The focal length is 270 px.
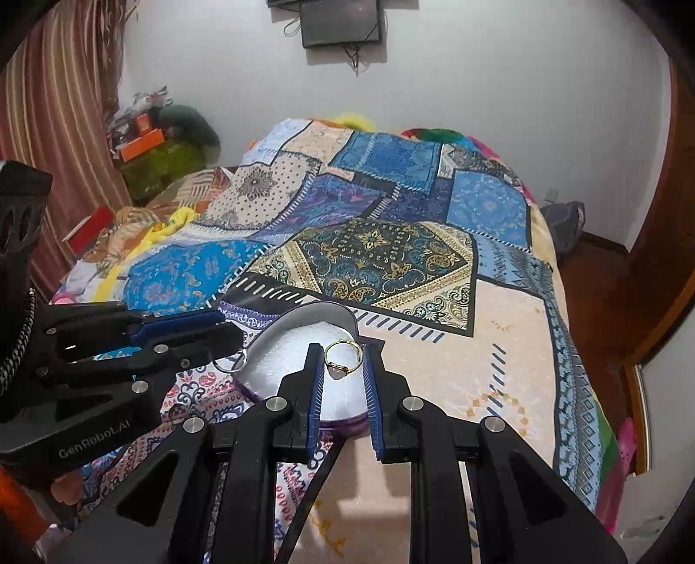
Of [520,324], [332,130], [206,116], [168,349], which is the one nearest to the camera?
[168,349]

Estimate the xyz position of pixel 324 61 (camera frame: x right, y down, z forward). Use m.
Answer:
(-0.068, -1.168, 1.019)

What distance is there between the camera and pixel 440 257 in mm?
275

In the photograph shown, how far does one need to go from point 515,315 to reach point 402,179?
45.9 centimetres

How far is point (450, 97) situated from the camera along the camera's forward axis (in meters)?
1.006

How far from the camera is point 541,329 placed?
0.207 meters

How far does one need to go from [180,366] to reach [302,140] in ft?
2.266

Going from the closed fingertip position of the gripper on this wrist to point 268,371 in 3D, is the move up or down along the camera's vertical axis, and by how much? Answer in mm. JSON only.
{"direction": "down", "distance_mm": 21}

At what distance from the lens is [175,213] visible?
2.055 feet

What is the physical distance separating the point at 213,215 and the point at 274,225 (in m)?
0.188

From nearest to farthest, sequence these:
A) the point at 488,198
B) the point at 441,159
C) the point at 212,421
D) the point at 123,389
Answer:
the point at 123,389
the point at 212,421
the point at 488,198
the point at 441,159

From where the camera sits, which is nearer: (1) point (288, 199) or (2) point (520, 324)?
(2) point (520, 324)

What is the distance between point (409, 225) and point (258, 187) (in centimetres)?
40.1

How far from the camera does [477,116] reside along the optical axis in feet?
3.369

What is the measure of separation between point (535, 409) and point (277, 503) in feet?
0.654

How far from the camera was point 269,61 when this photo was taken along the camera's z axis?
1.056 meters

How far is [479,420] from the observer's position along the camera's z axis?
0.522 ft

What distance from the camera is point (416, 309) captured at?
0.785 feet

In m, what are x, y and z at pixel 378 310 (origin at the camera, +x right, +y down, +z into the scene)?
(0.037, 0.021, 0.243)

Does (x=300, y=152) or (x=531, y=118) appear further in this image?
(x=531, y=118)

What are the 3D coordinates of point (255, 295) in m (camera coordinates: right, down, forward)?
(-0.084, 0.008, 0.266)

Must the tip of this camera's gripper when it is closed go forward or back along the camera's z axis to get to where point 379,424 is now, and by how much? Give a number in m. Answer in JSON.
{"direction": "back", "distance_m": 0.056}

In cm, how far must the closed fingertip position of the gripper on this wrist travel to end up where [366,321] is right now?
11.0

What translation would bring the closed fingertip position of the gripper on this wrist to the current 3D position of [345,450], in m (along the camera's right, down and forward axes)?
(0.004, 0.070, 0.024)

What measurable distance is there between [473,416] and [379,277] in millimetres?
161

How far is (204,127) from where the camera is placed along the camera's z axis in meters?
1.316

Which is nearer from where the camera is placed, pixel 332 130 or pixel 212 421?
pixel 212 421
